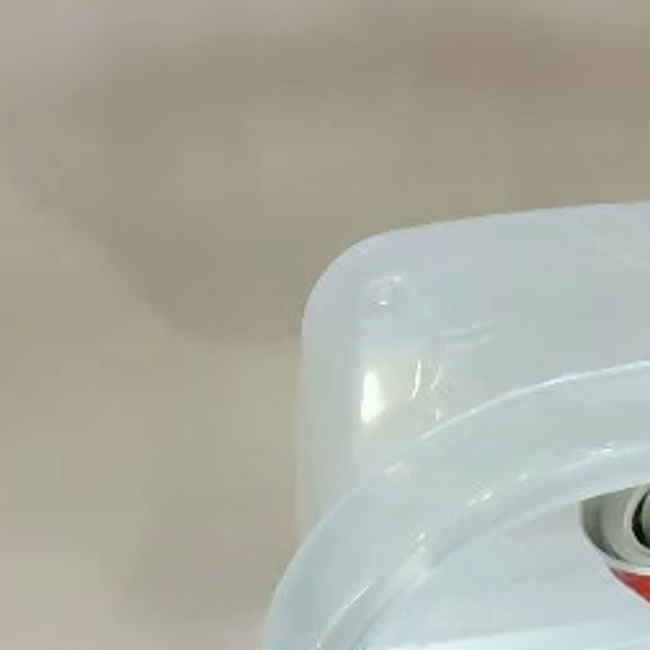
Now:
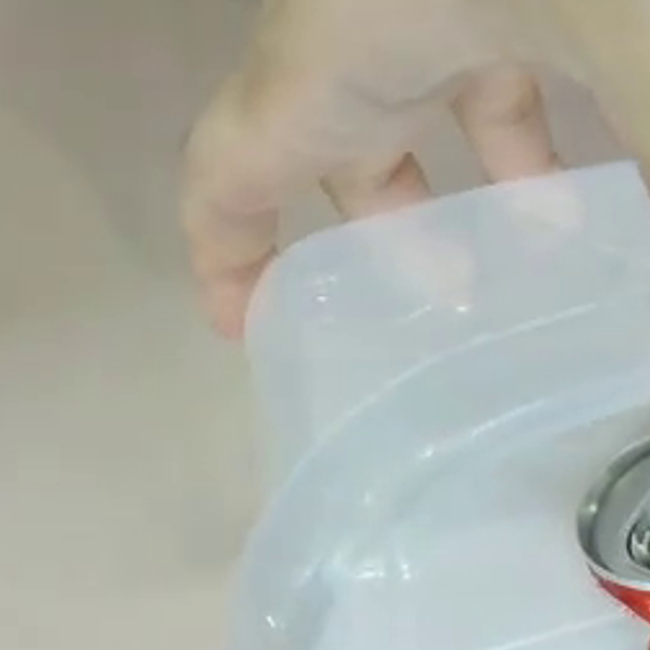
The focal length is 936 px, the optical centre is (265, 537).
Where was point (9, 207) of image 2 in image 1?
out of view
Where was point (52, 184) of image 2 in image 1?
out of view
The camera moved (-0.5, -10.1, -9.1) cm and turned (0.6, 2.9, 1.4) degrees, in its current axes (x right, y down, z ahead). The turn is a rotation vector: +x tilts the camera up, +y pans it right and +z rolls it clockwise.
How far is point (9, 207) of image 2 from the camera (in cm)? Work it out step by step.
Same point in image 1: out of view, so can't triangulate
Estimated depth ≈ 28.6 cm
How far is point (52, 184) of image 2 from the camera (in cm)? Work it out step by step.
Same point in image 1: out of view, so can't triangulate
Estimated depth ≈ 28.4 cm
